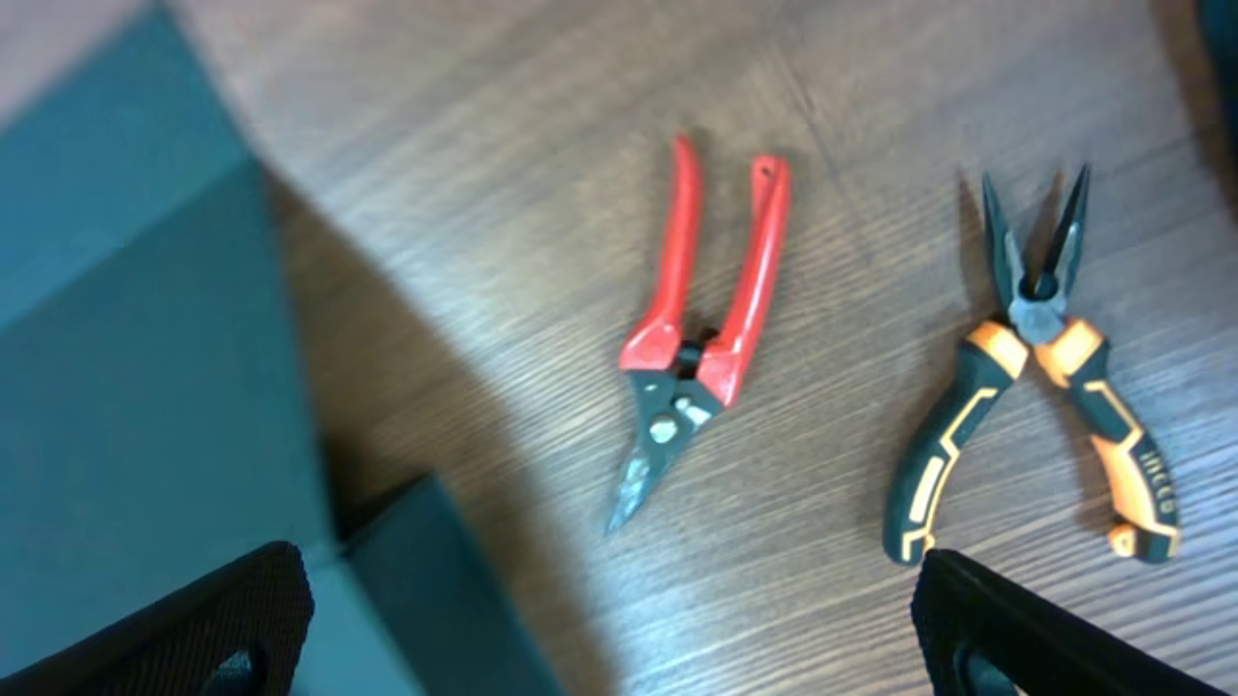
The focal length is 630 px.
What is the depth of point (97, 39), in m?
0.28
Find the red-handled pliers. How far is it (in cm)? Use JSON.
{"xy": [685, 374], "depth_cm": 25.8}
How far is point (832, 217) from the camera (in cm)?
24.7
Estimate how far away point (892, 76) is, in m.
0.23
